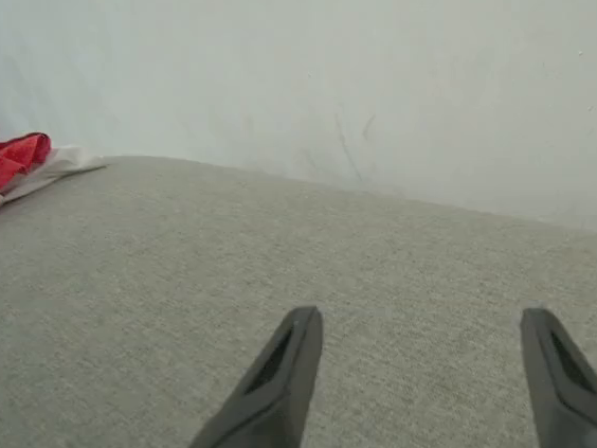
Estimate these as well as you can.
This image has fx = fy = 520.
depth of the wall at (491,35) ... 34.8 cm
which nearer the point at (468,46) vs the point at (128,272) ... the point at (128,272)
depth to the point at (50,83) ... 95.5 cm
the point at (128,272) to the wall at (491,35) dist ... 27.1 cm
